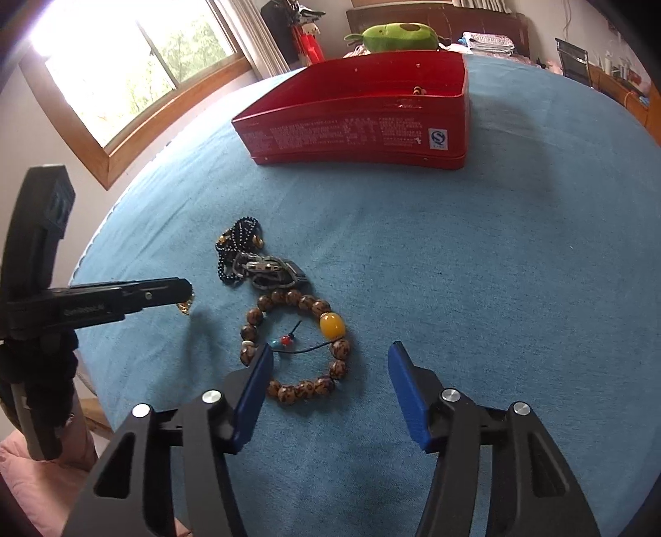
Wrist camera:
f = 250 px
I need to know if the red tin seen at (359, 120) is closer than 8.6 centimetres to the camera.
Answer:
no
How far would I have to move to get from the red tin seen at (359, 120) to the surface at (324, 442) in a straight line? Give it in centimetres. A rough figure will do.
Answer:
23 centimetres
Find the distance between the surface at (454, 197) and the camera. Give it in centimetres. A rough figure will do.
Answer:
17 centimetres
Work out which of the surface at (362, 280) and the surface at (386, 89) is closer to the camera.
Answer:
the surface at (362, 280)
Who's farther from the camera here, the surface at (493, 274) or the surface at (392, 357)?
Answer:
the surface at (493, 274)
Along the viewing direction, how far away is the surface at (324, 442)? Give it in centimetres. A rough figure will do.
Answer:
12 centimetres
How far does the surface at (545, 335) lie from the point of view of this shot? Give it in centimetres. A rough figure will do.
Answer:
11 centimetres
